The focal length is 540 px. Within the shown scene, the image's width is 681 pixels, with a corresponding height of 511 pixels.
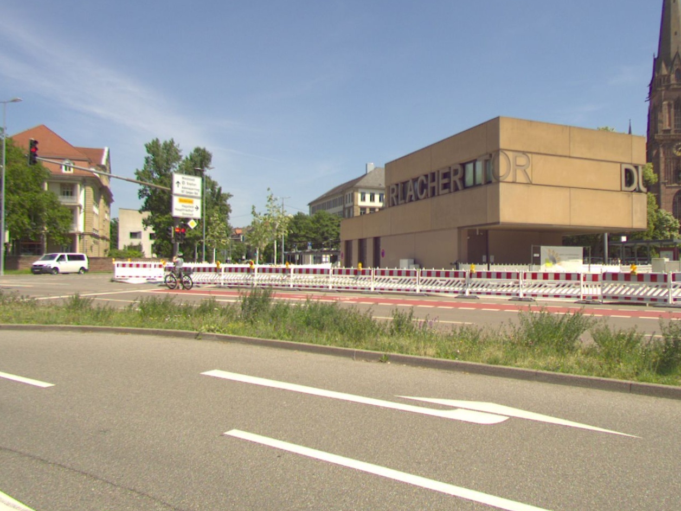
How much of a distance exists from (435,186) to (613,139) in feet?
30.2

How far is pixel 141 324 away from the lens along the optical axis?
34.7ft

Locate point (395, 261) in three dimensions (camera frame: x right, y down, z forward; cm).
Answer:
(352, 37, 3371)

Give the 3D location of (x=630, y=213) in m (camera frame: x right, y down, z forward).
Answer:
(14.55, -2.03, 25.88)

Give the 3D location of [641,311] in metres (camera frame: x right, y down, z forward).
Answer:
(8.39, 1.50, 14.38)

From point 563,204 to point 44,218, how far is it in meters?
75.1

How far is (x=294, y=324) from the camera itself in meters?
9.09

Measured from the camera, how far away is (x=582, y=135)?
2495 centimetres

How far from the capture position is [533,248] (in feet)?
92.3

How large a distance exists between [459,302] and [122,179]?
743 inches

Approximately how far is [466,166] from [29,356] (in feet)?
72.1

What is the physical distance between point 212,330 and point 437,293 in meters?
13.1

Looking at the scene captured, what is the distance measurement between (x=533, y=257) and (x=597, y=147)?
6.35m

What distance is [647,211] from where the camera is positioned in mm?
26271

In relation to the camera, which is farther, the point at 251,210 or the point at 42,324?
the point at 251,210

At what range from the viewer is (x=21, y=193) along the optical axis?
7600cm

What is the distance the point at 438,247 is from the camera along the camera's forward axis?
2869 cm

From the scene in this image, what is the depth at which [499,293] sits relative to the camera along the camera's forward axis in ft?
64.8

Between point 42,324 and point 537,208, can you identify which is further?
point 537,208

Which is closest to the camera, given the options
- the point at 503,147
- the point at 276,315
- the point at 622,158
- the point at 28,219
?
the point at 276,315

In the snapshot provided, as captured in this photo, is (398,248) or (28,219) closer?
(398,248)

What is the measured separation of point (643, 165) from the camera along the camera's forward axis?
86.3ft

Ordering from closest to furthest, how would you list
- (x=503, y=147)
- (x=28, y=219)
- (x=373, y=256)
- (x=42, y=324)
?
(x=42, y=324) → (x=503, y=147) → (x=373, y=256) → (x=28, y=219)
